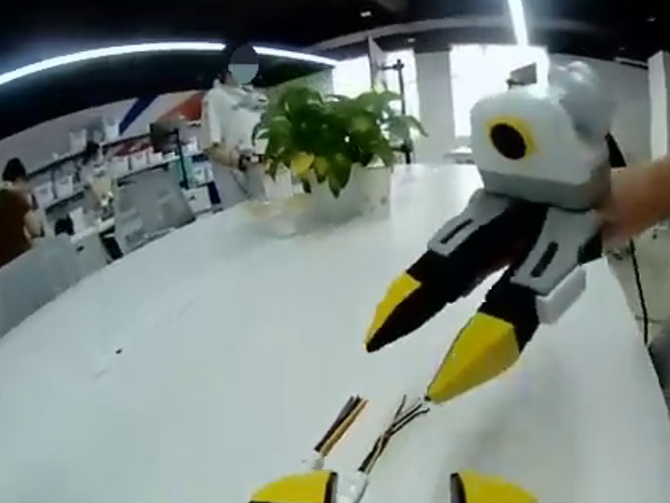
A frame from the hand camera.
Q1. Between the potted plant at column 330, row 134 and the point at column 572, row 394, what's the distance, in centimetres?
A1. Roughly 63.8 centimetres

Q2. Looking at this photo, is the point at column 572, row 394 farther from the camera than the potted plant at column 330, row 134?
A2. No

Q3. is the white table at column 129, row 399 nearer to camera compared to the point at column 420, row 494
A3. No

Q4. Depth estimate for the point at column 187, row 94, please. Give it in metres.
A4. Roughly 5.481 metres

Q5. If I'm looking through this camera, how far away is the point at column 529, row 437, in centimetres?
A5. Roughly 17.4 centimetres

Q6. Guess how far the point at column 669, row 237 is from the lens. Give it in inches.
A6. Roughly 104.3 inches

